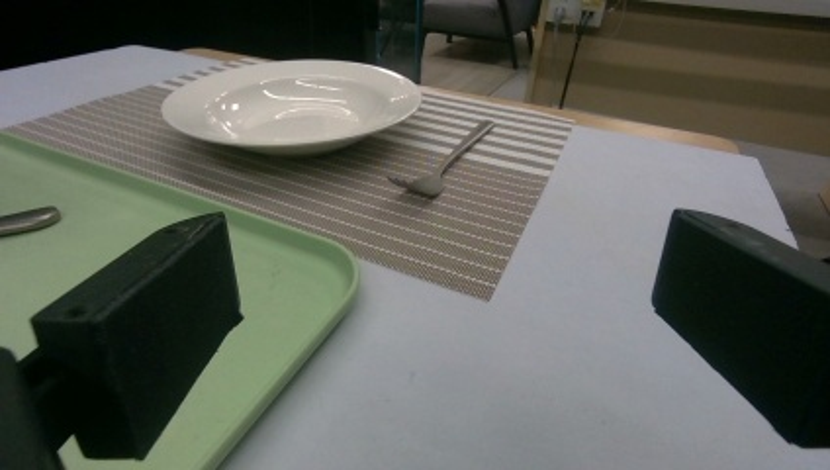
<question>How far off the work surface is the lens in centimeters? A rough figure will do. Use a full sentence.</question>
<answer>The camera is 16cm above the work surface.</answer>
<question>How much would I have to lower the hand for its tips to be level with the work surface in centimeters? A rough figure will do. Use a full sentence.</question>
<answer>The tool tip's height over the work surface is 9cm.</answer>
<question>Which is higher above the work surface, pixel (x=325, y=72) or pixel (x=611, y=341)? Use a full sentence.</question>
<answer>The one that's higher is pixel (x=325, y=72).</answer>
